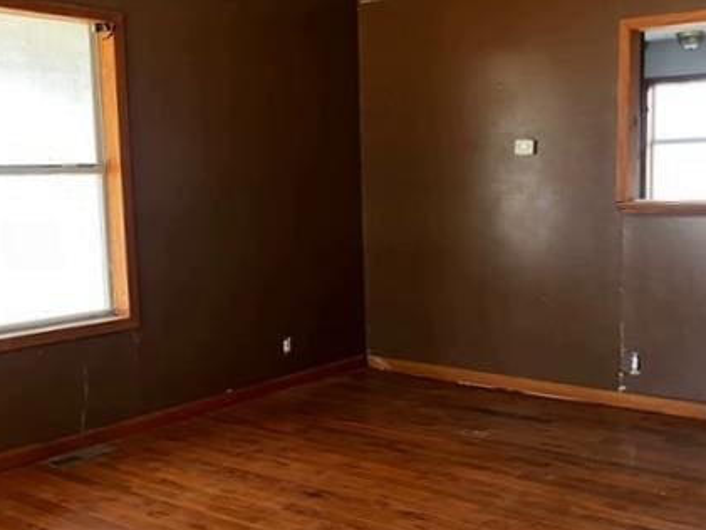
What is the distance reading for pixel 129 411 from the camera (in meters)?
4.59

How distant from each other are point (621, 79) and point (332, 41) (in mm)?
1921

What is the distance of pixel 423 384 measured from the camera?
5.51 metres

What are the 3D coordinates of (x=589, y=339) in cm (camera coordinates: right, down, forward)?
(138, 44, 494)

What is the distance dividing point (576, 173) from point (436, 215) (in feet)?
3.36

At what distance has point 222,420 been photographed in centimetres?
481

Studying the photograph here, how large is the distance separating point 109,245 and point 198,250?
52cm

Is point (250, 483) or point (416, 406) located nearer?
point (250, 483)

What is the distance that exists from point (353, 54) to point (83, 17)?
2.00 metres

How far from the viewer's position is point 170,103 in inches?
186

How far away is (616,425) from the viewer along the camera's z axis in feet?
14.6

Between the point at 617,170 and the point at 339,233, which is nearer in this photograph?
the point at 617,170

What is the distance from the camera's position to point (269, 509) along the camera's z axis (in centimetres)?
349

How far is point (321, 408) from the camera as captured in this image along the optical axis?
4984mm

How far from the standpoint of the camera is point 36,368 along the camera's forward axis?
4207mm

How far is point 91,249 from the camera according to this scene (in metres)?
4.52

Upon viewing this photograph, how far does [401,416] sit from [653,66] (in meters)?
4.74

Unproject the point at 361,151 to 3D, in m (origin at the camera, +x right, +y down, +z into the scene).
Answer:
(0.06, -0.77, 5.91)

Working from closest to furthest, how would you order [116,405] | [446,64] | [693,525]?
[693,525] < [116,405] < [446,64]

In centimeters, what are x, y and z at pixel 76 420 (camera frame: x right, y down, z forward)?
(-136, 77, 437)

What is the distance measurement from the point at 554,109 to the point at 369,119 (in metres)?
1.38

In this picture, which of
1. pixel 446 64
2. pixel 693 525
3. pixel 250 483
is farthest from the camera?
pixel 446 64

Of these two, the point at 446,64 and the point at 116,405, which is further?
the point at 446,64
